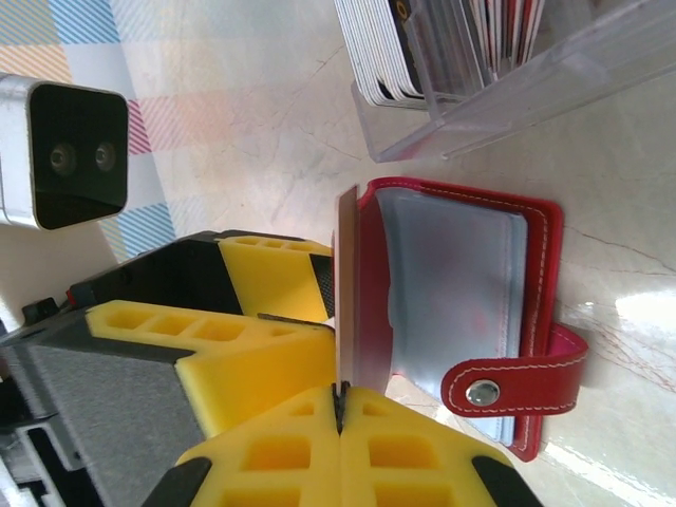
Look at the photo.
Depth to the point at (521, 254), please. In inches, please. No need to be exact. Tell me briefly.
Answer: I'd say 5 in.
From the camera, how far is the grey sleeves at (449, 275) in inches? No need to be exact. Tell me briefly.
Answer: About 6 in.
How far does the point at (286, 229) lie from the point of view of this shot in inches? No need to be exact. Tell me briefly.
Answer: Maybe 12 in.
The point at (521, 254) from the card at (343, 275), distance in inches? No need to be exact. Tell me briefly.
Answer: Straight line: 3 in.
What depth would a depth sensor at the camera report for the card at (343, 275) in inches? No need to be exact. Tell me briefly.
Answer: About 4 in from the camera.
Can you estimate how far the point at (523, 167) is from the grey sleeves at (449, 275) in inches? No need to be exact. Tell me briefly.
Answer: Around 2 in.
